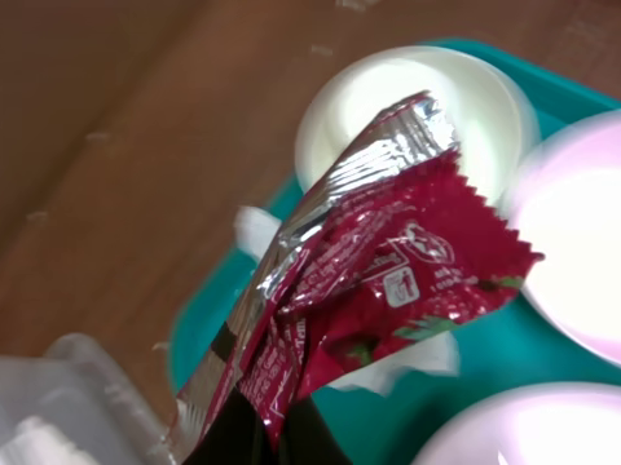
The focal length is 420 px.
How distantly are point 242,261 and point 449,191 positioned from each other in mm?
217

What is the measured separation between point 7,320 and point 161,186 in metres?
0.193

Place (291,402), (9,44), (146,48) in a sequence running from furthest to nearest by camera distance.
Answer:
(146,48) > (9,44) > (291,402)

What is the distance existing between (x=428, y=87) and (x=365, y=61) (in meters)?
0.131

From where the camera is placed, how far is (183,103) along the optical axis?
0.357m

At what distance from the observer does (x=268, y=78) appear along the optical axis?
1.108 feet

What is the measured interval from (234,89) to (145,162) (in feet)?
0.325

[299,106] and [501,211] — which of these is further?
[299,106]

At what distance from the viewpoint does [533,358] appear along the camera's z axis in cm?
23.7

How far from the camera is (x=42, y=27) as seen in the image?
0.297 metres

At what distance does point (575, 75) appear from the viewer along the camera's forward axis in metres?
0.271

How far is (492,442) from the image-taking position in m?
0.230

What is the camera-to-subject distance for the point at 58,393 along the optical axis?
311 millimetres

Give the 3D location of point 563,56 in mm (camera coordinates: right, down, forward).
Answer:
(157, -110, 276)

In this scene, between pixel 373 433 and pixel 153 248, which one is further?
pixel 153 248

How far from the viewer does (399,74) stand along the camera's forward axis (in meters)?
0.205

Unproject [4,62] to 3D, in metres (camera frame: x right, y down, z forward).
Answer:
(-0.228, -0.127, 0.291)

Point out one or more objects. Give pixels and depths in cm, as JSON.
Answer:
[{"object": "red wrapper", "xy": [375, 270], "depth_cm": 8.6}]
